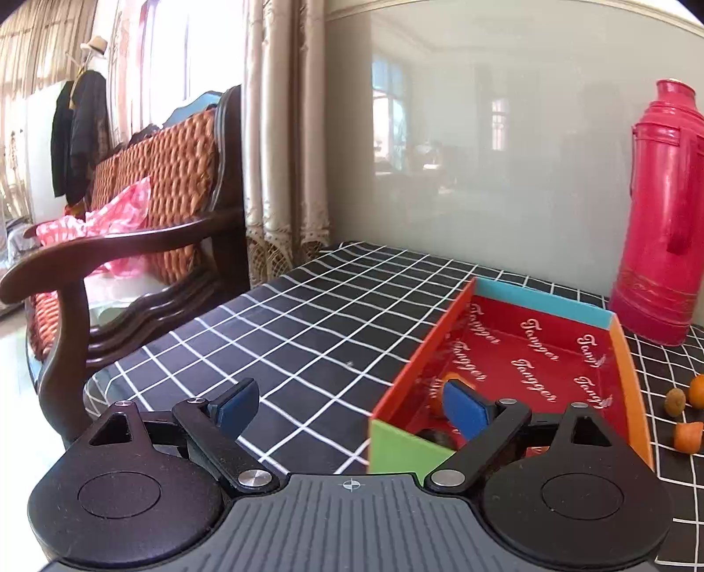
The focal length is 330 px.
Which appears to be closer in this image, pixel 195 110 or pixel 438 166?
pixel 438 166

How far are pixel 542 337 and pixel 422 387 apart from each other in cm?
17.0

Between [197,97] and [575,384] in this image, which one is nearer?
[575,384]

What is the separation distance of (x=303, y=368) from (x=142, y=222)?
0.898 meters

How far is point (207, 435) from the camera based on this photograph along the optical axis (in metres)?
0.075

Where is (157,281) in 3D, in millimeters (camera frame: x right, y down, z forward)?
(-511, -60, 756)

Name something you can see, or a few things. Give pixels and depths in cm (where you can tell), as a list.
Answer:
- dark round fruit [442,438]
- wooden armchair [131,246]: 48.1 cm
- red box [422,352]: 21.4 cm

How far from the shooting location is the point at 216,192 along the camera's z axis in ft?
2.215

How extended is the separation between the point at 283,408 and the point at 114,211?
104.0 centimetres

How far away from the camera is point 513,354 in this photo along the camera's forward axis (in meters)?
0.292

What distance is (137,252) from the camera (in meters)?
0.496

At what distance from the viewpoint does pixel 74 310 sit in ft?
1.407

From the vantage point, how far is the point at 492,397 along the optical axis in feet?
0.787

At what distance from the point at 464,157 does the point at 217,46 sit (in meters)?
1.019

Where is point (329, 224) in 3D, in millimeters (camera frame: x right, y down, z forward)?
(-47, -167, 670)

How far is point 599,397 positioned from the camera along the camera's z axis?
8.84 inches

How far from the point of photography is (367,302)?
40.2 centimetres
